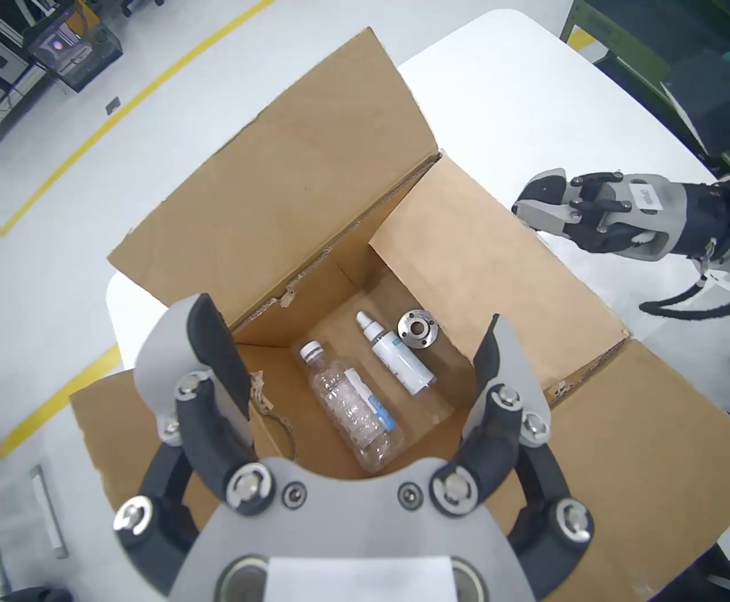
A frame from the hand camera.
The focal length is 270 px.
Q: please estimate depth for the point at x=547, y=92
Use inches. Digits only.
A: 16.6
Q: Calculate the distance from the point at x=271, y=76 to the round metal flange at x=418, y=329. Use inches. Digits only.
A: 66.7
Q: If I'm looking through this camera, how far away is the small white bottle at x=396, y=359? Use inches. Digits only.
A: 14.2
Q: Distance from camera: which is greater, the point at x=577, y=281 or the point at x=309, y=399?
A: point at x=309, y=399
